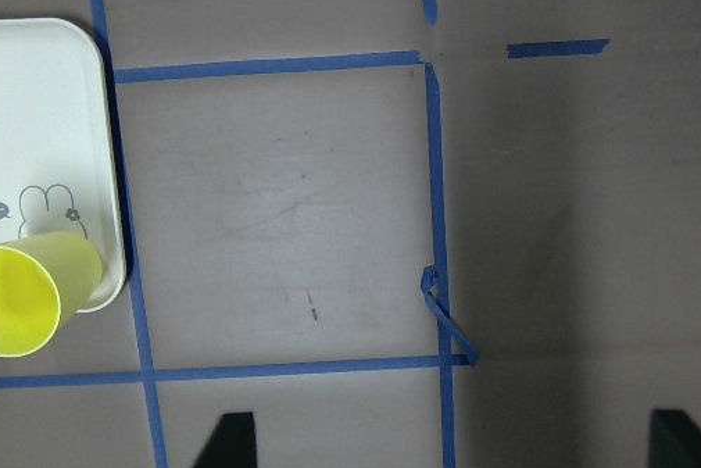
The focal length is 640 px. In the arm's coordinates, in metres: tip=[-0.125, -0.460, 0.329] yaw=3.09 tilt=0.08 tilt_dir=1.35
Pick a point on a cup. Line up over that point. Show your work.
Cup: at (24, 285)
Going straight down, the gripper lands at: (428, 182)
Offset right in the picture ~ -0.302 m
Offset up in the picture ~ -0.072 m
Picture right, in the arm's axes = (cos(yaw), sin(yaw)) = (cos(3.09), sin(3.09)) = (-0.999, 0.052)
Picture up, in the arm's axes = (-sin(yaw), cos(yaw)) = (-0.052, -0.999)
Move = offset right * picture right + offset up * picture up = -0.302 * (-0.999, 0.052) + (-0.072) * (-0.052, -0.999) = (0.305, 0.056) m
Target = tip + move = (-0.125, -0.460) + (0.305, 0.056) = (0.180, -0.404) m
Distance to move = sqrt(0.305**2 + 0.056**2) = 0.310 m
Lined up to begin with (within 0.02 m)? 0.310 >= 0.02, so no
